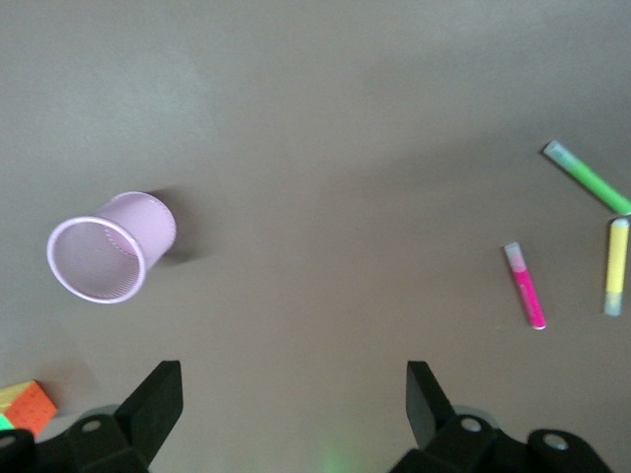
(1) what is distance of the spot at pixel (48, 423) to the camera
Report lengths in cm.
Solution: 56.5 cm.
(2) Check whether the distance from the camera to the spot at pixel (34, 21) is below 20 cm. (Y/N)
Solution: N.
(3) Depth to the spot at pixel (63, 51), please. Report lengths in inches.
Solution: 14.8 in.
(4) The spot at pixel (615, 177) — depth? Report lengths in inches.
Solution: 16.9 in.
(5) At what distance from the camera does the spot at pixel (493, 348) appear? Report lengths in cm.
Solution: 51.9 cm.
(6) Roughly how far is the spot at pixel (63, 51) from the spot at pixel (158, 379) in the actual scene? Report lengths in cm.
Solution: 39.2 cm.
